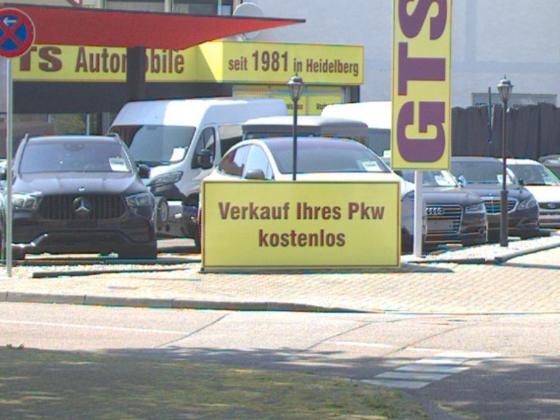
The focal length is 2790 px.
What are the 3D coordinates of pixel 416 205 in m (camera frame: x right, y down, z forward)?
(1.64, -0.05, 33.48)

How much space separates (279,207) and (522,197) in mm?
13653

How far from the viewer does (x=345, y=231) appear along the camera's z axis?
3339 centimetres

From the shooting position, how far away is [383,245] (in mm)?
33431

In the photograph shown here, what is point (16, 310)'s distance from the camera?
27128 mm

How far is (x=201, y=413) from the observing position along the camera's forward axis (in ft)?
49.6

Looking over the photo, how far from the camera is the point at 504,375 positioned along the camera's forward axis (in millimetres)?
19281

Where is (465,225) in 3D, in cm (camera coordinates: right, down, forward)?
(274, 22, 4100)

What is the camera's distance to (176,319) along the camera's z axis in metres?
25.7

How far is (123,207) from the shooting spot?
116 feet

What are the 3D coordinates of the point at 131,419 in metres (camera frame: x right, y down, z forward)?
(-0.78, 1.09, 14.64)

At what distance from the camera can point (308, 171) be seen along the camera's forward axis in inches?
1463

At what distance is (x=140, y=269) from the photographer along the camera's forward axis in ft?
110

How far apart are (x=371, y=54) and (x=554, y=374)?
51.2 meters

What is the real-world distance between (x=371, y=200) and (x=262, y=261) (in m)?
1.49

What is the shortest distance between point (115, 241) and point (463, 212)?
24.2 feet
